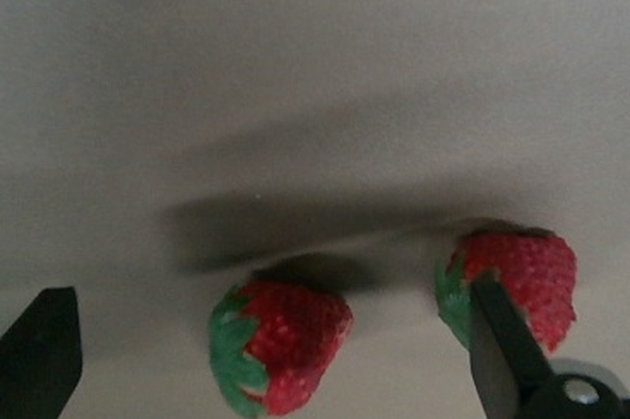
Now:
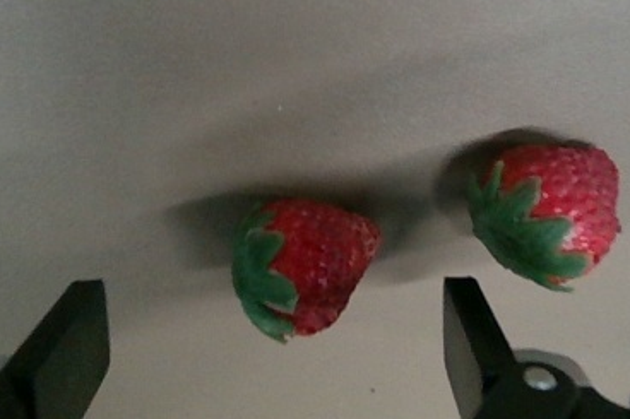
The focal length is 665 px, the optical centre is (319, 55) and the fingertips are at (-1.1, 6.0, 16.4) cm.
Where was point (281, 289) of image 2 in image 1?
[253, 372]
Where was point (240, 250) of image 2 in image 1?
[216, 333]
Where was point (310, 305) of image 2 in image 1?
[281, 387]
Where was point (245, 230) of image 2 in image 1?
[221, 313]
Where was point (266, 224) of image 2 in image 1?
[241, 309]
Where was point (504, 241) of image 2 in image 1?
[465, 328]
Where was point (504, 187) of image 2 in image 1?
[465, 276]
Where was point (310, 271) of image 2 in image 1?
[281, 355]
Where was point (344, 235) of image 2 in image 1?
[316, 319]
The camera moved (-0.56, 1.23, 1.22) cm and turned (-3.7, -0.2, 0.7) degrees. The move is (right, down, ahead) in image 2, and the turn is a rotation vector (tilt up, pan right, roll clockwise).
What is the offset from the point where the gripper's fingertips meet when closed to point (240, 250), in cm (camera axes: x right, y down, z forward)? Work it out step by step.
In image 1: (216, 333)
Lens distortion: small
With the camera's turn undone = (216, 333) rotated by (3.7, 0.2, -0.7) degrees = (224, 285)
Parallax in y = 285 − 250 = 35 px
Pixels from centre = 285 − 55 = 230 px
Depth = (focal length × move down − pixels from centre × move ahead) ÷ parallax = (665 × 1.23 − 230 × 1.22) ÷ 35 = (817.95 − 280.6) ÷ 35 = 537.35 ÷ 35 = 15.4 cm
Right of the camera = (x − centre x) × depth ÷ focal length = (240 − 319) × 15.4 ÷ 665 = -1.8 cm
Down from the camera = (y − centre y) × depth ÷ focal length = (250 − 55) × 15.4 ÷ 665 = 4.5 cm
Offset = (right, down, depth) − fingertips = (-1.8, 4.5, 15.4) − (-1.1, 6.0, 16.4) = (-0.7, -1.5, -1.0) cm
Between the fingers? maybe
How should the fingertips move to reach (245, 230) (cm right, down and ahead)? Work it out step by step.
In image 1: (221, 313)
Lens distortion: small
With the camera's turn undone = (221, 313) rotated by (3.7, 0.2, -0.7) degrees = (228, 266)
Parallax in y = 266 − 230 = 36 px
Pixels from centre = 266 − 55 = 211 px
Depth = (focal length × move down − pixels from centre × move ahead) ÷ parallax = (665 × 1.23 − 211 × 1.22) ÷ 36 = (817.95 − 257.42) ÷ 36 = 560.53 ÷ 36 = 15.6 cm
Right of the camera = (x − centre x) × depth ÷ focal length = (245 − 319) × 15.6 ÷ 665 = -1.7 cm
Down from the camera = (y − centre y) × depth ÷ focal length = (230 − 55) × 15.6 ÷ 665 = 4.1 cm
Offset = (right, down, depth) − fingertips = (-1.7, 4.1, 15.6) − (-1.1, 6.0, 16.4) = (-0.6, -1.9, -0.8) cm
Between the fingers? no
